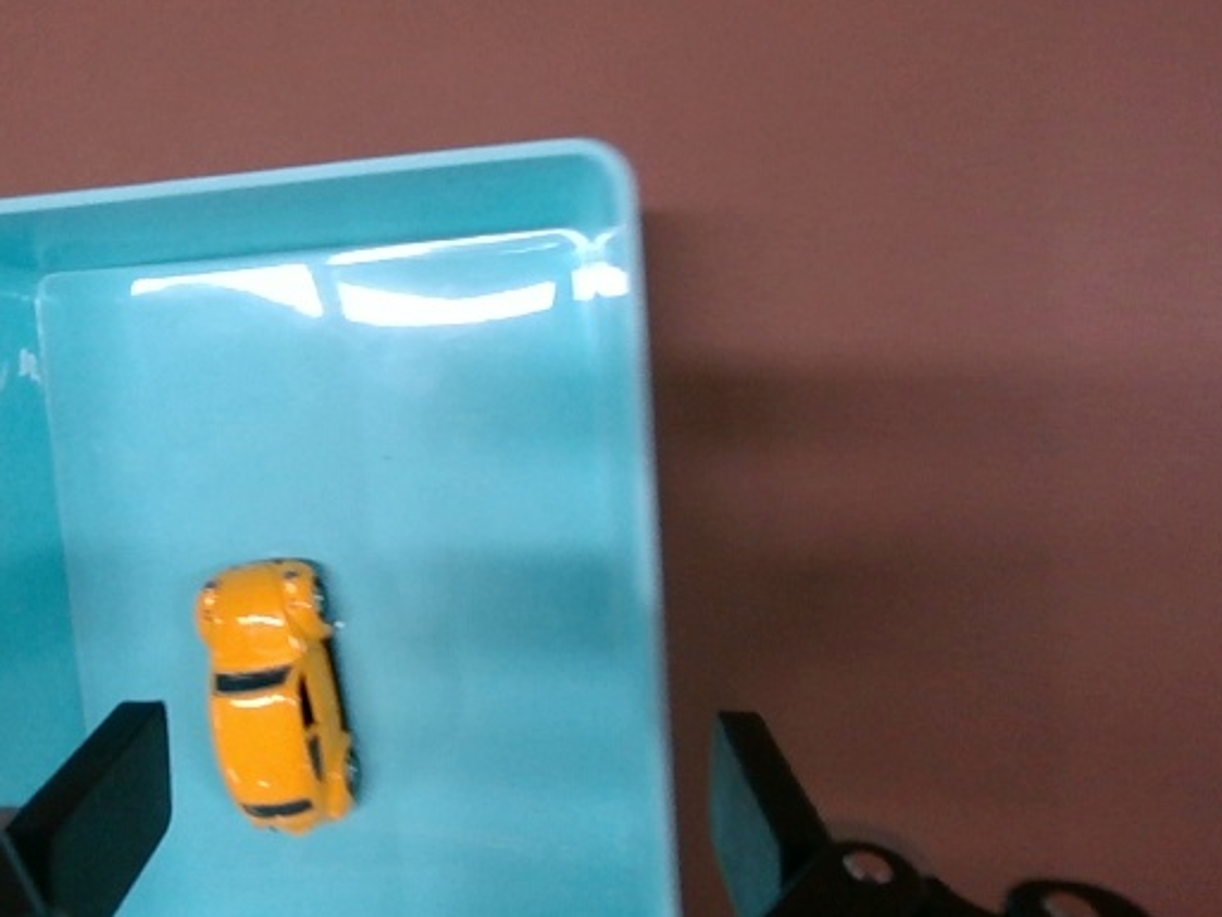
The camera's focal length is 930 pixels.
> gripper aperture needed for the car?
0.049 m
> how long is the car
0.103 m
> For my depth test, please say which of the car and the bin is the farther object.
the car
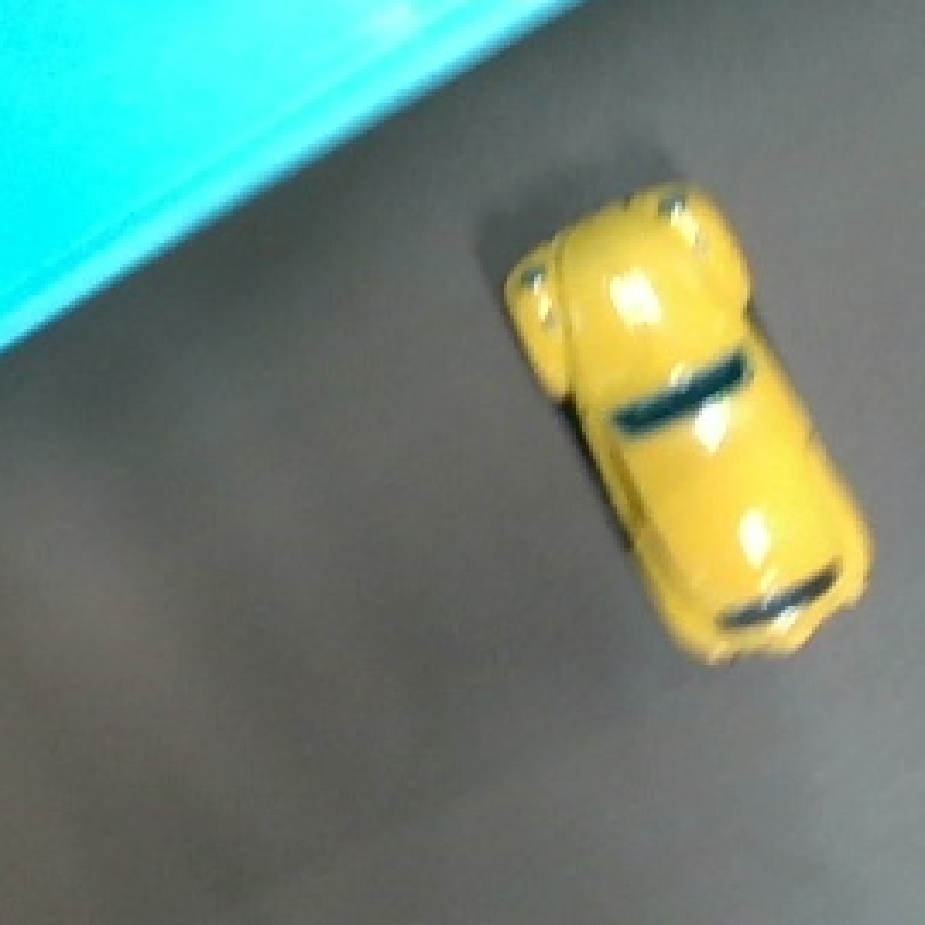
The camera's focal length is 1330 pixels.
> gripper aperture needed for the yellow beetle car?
0.042 m
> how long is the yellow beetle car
0.101 m
